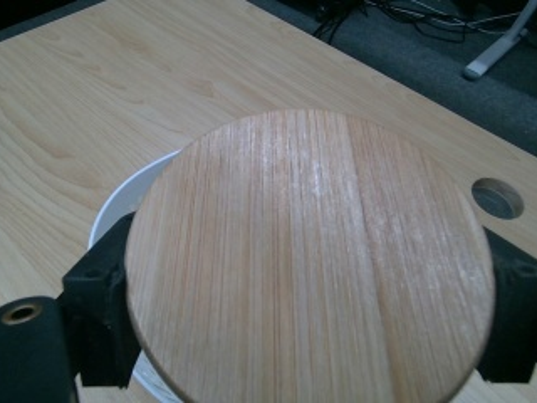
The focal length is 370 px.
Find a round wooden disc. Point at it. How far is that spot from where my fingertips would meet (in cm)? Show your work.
Where the fingertips would meet: pixel (285, 222), depth ≈ 11.2 cm
Round wooden disc: pixel (309, 261), depth ≈ 6.7 cm
Forward = object depth - fingertip depth = 6.7 - 11.2 = -4.5 cm
Right of the fingertips ≈ 0.1 cm
Down from the fingertips ≈ 0.4 cm
Distance = sqrt(forward^2 + right^2 + down^2) = sqrt((-4.5)^2 + 0.1^2 + 0.4^2) = 4.5 cm
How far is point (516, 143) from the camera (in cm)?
123.7
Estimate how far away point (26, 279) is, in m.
0.281
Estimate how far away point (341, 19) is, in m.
1.620
